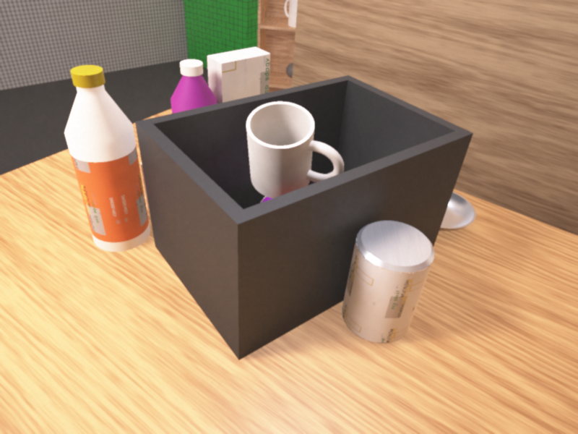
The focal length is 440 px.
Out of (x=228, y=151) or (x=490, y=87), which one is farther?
(x=490, y=87)

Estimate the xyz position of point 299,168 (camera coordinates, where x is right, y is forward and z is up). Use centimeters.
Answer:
(1.0, 43.4, 4.8)

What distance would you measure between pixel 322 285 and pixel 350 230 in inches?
2.64

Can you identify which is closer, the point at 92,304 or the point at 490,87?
the point at 92,304

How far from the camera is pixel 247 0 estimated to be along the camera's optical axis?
2.41 meters

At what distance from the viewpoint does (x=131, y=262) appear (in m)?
0.53

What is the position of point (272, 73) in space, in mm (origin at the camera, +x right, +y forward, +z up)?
(-81, 2098, 688)

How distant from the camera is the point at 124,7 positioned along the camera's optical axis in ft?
8.37

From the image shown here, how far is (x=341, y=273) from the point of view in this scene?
462 mm

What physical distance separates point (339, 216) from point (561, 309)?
311mm

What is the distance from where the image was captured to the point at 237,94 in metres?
0.66

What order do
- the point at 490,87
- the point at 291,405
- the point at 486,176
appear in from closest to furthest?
the point at 291,405, the point at 490,87, the point at 486,176

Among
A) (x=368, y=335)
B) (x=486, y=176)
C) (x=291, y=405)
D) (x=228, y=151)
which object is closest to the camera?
(x=291, y=405)

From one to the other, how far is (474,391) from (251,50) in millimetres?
540

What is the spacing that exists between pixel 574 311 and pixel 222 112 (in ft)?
1.53

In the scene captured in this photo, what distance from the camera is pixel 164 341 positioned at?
17.32 inches

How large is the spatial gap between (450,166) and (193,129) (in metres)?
0.29

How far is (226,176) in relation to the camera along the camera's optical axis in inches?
21.39

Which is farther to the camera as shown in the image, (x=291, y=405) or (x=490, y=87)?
(x=490, y=87)

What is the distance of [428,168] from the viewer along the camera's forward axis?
45.9cm

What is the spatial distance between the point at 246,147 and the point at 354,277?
0.22 metres

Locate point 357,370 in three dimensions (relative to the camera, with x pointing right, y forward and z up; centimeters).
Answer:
(6.7, 42.8, -15.0)

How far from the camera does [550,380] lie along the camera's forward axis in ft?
1.42
